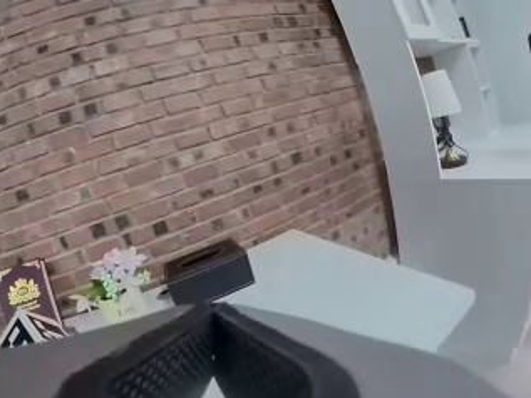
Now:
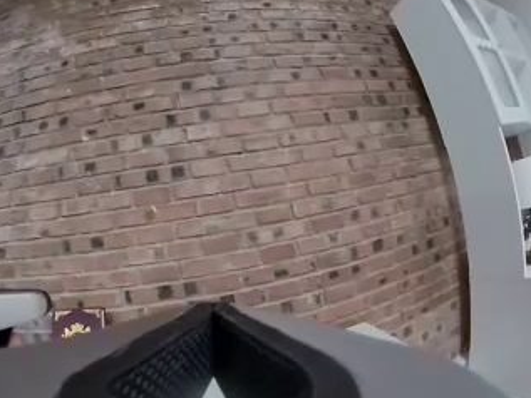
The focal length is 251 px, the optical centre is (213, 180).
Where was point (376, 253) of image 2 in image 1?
[295, 165]
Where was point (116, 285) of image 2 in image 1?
[49, 233]
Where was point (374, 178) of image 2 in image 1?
[287, 95]
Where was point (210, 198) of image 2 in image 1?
[126, 130]
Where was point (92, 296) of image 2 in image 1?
[29, 250]
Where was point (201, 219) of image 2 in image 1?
[121, 153]
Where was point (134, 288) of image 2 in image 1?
[68, 232]
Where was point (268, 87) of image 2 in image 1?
[175, 15]
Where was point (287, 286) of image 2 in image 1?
[214, 205]
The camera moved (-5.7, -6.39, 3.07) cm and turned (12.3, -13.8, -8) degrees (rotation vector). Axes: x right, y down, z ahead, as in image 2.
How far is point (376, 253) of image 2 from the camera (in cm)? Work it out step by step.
Same point in image 1: (295, 165)
Lens distortion: too large to triangulate
Depth by eye ≈ 76.9 cm
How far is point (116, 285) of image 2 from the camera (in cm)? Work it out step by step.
Same point in image 1: (49, 233)
Lens distortion: too large to triangulate
Depth by eye ≈ 70.4 cm
